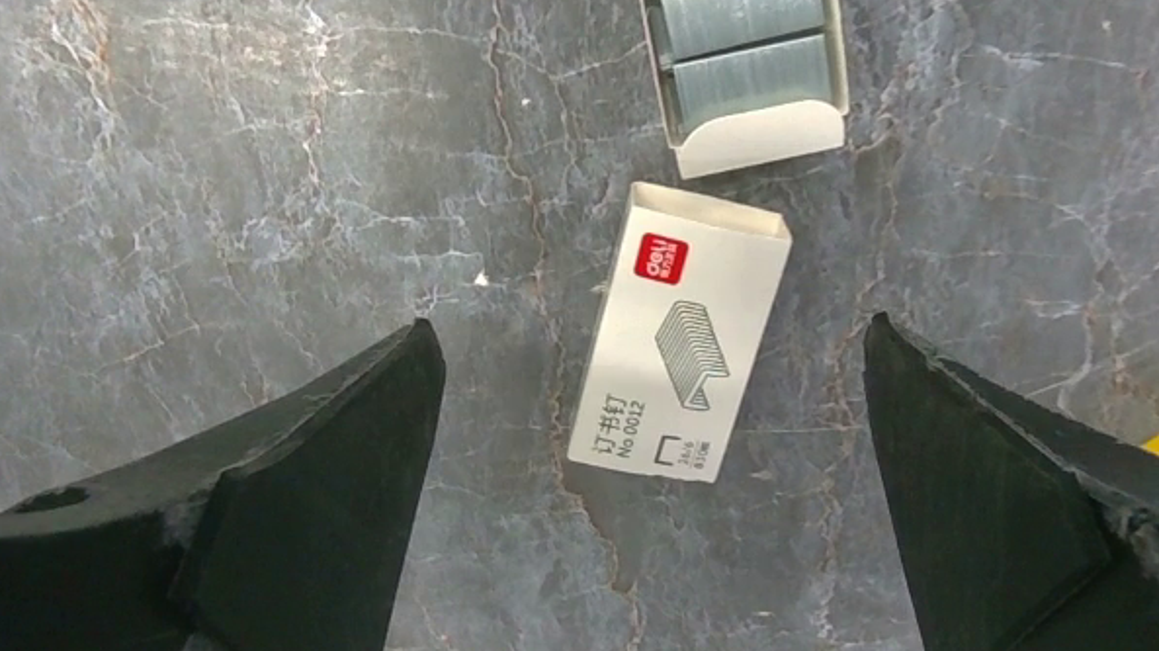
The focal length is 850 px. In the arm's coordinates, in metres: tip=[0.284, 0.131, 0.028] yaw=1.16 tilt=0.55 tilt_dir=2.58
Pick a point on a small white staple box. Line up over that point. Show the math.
Small white staple box: at (706, 245)
Going straight down, the gripper lands at: (647, 325)
Gap right in the image ≈ 0.011 m
Gap up in the image ≈ 0.016 m
Image right, in the arm's axes = (cos(yaw), sin(yaw)) = (cos(1.16), sin(1.16)) = (0.399, 0.917)
Image up, in the arm's axes = (-sin(yaw), cos(yaw)) = (-0.917, 0.399)
Move = gap right · image right + gap up · image up = 0.011 · (0.399, 0.917) + 0.016 · (-0.917, 0.399) = (-0.010, 0.016) m
New position = tip + move = (0.284, 0.131) + (-0.010, 0.016) = (0.274, 0.147) m
Length of the move = √((-0.010)² + 0.016²) = 0.019 m
Already lined up (within 0.02 m)? 0.019 < 0.02, so yes
